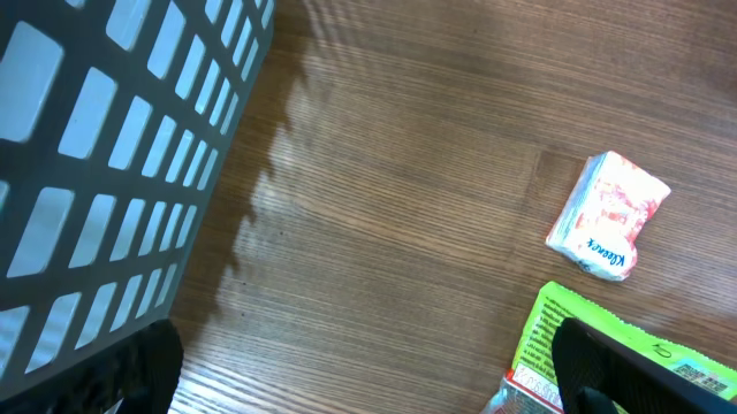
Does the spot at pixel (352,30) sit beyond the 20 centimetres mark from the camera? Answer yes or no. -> yes
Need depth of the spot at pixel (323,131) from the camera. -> approximately 28.0 centimetres
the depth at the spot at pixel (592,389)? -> approximately 8.1 centimetres
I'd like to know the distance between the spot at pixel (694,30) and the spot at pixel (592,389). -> approximately 34.2 centimetres
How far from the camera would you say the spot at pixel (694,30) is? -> approximately 28.9 centimetres
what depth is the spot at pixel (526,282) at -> approximately 27.2 centimetres
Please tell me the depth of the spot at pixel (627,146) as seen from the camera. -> approximately 28.1 centimetres
